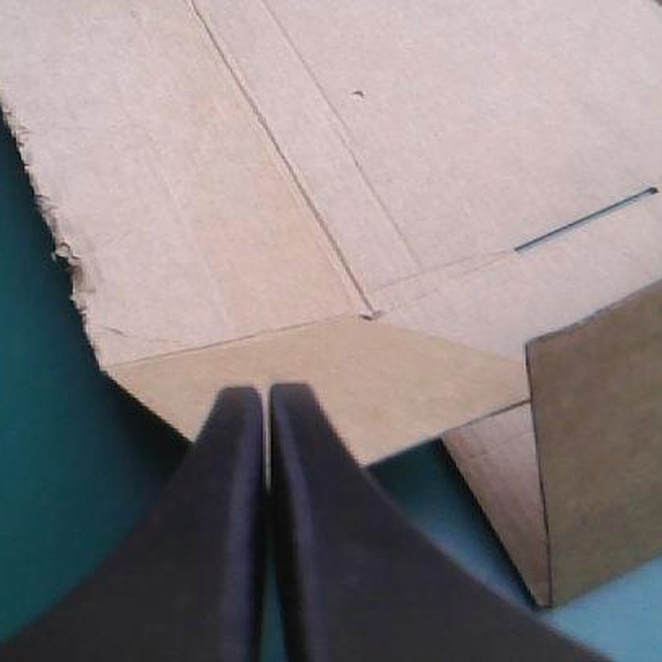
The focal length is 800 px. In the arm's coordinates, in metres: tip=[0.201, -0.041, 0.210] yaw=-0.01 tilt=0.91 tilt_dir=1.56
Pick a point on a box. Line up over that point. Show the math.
Box: at (386, 146)
Spot straight below the gripper: (270, 584)
Error right in the image: about 0.052 m
Error up in the image: about 0.160 m
Image right, in the arm's axes = (cos(yaw), sin(yaw)) = (cos(-0.01), sin(-0.01)) = (1.000, -0.010)
Image up, in the arm's axes = (-sin(yaw), cos(yaw)) = (0.010, 1.000)
Move = error right * image right + error up * image up = 0.052 * (1.000, -0.010) + 0.160 * (0.010, 1.000) = (0.054, 0.159) m
Goal = tip + move = (0.201, -0.041) + (0.054, 0.159) = (0.255, 0.118) m
Length of the move = sqrt(0.054^2 + 0.159^2) = 0.168 m
Already lined up (within 0.02 m)? 0.168 >= 0.02, so no
